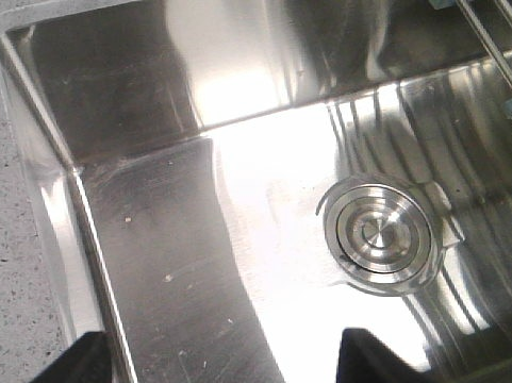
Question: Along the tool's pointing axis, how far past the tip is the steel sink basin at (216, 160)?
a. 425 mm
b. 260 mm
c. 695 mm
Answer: a.

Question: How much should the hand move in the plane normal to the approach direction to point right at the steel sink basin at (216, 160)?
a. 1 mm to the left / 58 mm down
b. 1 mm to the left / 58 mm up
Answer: a.

